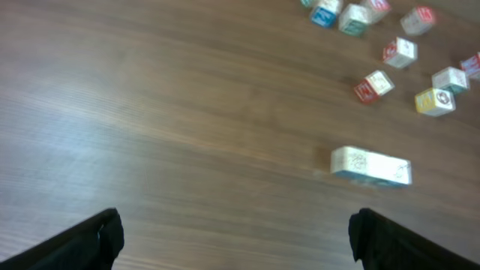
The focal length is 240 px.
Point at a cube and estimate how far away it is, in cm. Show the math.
Position in the image: (433, 100)
Opposite edges: (431, 88), (438, 116)
Apparent size = √((438 - 431)² + (116 - 88)²) = 29 px
Physical size ≈ 4.5 cm
Distance from the camera = focal length × physical size / apparent size = 240 × 4.5 / 29 = 37.2 cm
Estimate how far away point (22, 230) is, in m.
0.221
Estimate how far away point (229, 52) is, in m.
0.333
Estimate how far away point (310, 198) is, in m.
0.295
